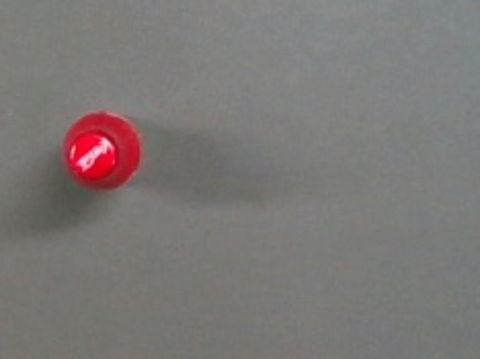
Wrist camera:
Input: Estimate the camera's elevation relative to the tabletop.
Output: About 24.6 in
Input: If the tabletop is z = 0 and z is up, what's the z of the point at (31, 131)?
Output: About 0.0 in
